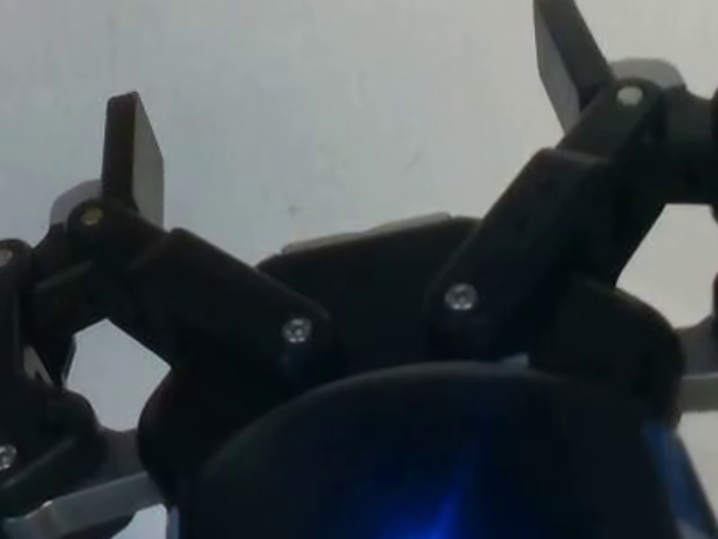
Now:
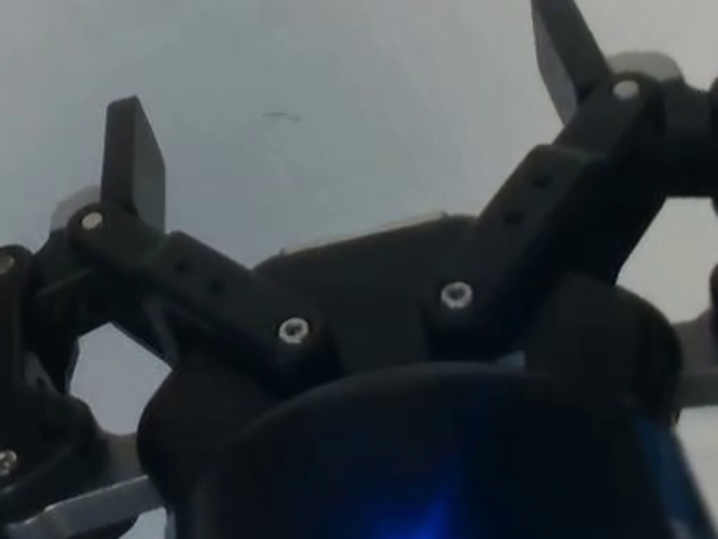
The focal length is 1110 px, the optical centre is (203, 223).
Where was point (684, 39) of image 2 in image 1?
out of view
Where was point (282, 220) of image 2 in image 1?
[331, 61]
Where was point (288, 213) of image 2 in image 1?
[337, 55]
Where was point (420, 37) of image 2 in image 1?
out of view
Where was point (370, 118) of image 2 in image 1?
out of view
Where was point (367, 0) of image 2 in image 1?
out of view
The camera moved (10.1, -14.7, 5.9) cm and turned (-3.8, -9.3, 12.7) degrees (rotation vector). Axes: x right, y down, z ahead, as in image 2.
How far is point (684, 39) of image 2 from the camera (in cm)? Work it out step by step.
Same point in image 1: out of view, so can't triangulate
Depth by eye: about 46.6 cm
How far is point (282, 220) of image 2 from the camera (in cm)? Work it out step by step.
Same point in image 1: (331, 61)
Lens distortion: small
With the camera's turn undone = (331, 61) rotated by (3.8, 9.3, -12.7) degrees = (471, -67)
Shift in y = -67 - 220 = -287 px
Pixels from centre = -67 - 223 = -290 px
Depth = (focal length * move down - pixels from centre * move ahead) / shift = (1110 * (-14.7) - (-290) * 5.9) / (-287) = (-16317 - (-1711)) / (-287) = -14606 / (-287) = 50.9 cm
